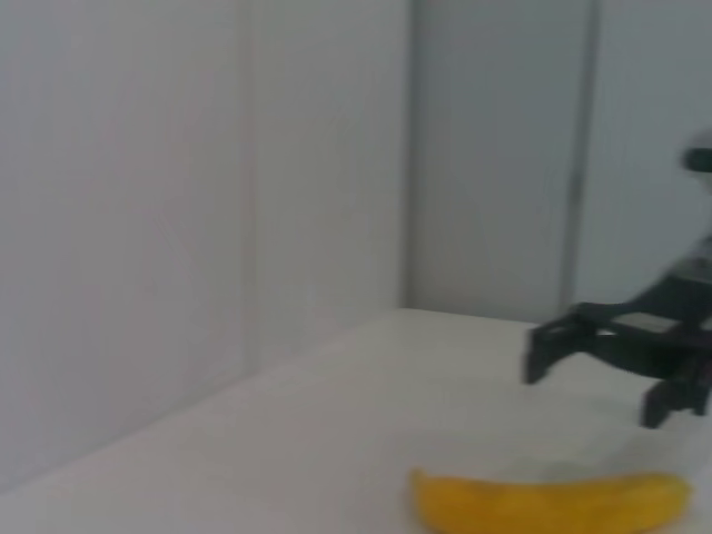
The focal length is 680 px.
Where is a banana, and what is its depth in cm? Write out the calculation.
Position in the image: (634, 503)
Opposite edges: (414, 501), (686, 505)
Span in the image = √((686 − 414)² + (505 − 501)²) = 272 px
Physical span ≈ 19.0 cm
Distance from the camera = focal length × physical span / span in the image = 680 × 19.0 / 272 = 47.5 cm
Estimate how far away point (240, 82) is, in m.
0.74
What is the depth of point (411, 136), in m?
1.15
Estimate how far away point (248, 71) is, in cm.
75.2
